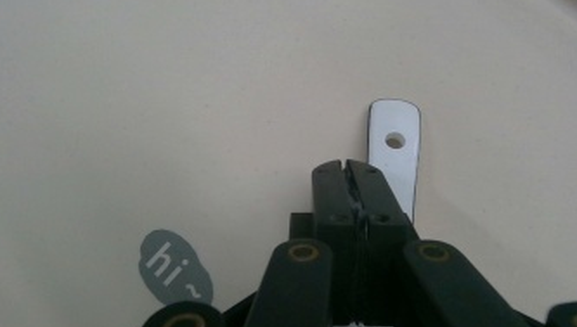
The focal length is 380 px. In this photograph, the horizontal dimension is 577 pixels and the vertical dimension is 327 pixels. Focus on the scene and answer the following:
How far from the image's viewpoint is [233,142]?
0.454 ft

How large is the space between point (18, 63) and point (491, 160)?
19.0 cm

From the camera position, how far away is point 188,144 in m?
0.14

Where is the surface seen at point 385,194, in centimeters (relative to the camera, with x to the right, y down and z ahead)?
(2.3, 0.7, 8.7)

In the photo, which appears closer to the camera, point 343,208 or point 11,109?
point 343,208

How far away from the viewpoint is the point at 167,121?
14.5cm

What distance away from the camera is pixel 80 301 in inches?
4.91

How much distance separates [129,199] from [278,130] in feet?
0.19

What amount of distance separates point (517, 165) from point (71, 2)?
193mm

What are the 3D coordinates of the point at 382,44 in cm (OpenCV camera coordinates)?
(3.7, -4.6, 14.5)

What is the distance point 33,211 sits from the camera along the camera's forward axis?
138 millimetres

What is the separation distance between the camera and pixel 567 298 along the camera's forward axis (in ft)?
0.35

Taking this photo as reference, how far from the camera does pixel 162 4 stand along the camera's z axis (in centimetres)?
16.5

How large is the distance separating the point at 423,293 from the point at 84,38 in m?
0.17

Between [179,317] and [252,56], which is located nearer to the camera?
[179,317]

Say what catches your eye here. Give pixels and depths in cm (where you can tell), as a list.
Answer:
- white spoon [395, 141]
- tray [118, 94]: 15.2 cm

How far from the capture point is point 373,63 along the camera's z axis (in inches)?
5.62

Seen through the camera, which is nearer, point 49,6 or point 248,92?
point 248,92
